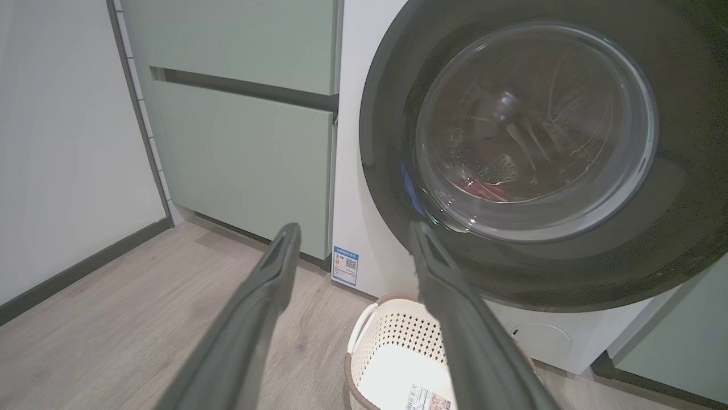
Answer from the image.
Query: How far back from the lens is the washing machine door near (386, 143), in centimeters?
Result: 48 cm.
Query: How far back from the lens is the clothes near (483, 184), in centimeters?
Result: 50 cm.
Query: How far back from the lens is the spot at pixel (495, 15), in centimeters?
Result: 36 cm.
